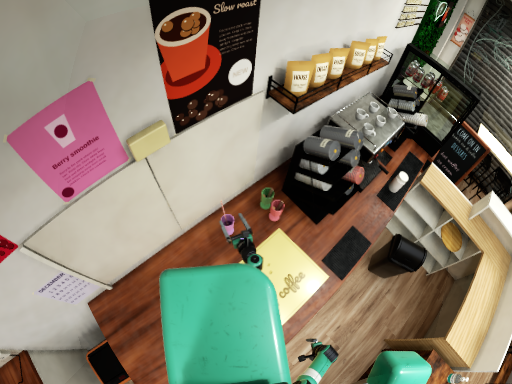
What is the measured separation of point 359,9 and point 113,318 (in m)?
1.90

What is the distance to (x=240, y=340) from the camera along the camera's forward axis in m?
0.31

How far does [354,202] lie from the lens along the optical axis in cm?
147.4

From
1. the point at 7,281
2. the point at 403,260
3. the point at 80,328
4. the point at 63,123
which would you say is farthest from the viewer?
the point at 403,260

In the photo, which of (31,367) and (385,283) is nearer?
(31,367)

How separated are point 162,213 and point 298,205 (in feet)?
2.50

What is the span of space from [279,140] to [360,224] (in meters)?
0.69

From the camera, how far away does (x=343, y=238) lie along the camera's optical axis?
134.3 cm

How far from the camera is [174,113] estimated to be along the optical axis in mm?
680

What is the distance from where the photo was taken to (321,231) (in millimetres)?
1364

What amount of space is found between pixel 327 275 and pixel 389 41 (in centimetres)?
155.0

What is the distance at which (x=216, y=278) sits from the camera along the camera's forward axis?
0.35 metres

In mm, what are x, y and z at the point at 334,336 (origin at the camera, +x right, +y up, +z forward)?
(675, -1243, 1848)

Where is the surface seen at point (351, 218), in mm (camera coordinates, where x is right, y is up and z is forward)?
(568, -157, 1418)

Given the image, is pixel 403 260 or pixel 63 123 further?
pixel 403 260

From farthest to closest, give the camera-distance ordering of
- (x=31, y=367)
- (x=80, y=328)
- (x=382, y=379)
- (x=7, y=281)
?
(x=80, y=328) > (x=31, y=367) > (x=7, y=281) > (x=382, y=379)

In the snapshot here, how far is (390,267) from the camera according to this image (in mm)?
1868

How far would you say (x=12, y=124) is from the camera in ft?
1.09

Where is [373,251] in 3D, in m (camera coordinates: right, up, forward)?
(1.164, -0.589, 2.261)

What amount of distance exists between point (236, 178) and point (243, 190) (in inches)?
8.53

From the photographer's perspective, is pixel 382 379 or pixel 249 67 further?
pixel 249 67

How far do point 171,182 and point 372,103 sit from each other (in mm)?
1244

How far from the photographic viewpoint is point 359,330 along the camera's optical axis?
187.5cm
